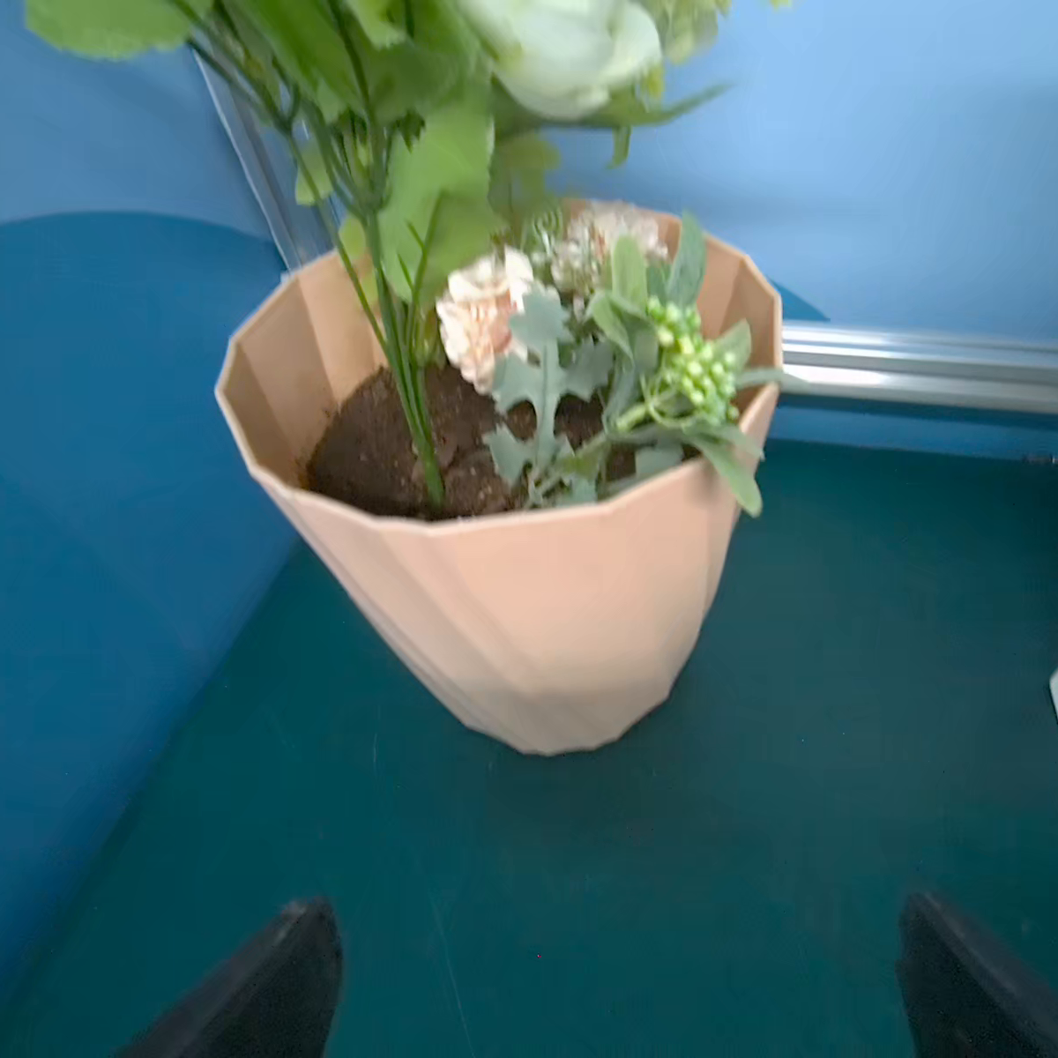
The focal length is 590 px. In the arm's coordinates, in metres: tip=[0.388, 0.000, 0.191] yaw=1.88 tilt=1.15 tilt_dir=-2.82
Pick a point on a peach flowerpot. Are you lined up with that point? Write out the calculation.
Peach flowerpot: pixel (547, 663)
Going straight down, the gripper lands at: (631, 997)
Error right in the image ≈ -0.025 m
Error up in the image ≈ 0.076 m
Image right, in the arm's axes = (cos(yaw), sin(yaw)) = (cos(1.88), sin(1.88)) = (-0.304, 0.953)
Image up, in the arm's axes = (-sin(yaw), cos(yaw)) = (-0.953, -0.304)
Move = error right × image right + error up × image up = -0.025 × (-0.304, 0.953) + 0.076 × (-0.953, -0.304) = (-0.065, -0.047) m
New position = tip + move = (0.388, 0.000) + (-0.065, -0.047) = (0.323, -0.047) m
Length of the move = √((-0.065)² + (-0.047)²) = 0.080 m
Lined up (within 0.02 m)? 0.080 ≥ 0.02, so no
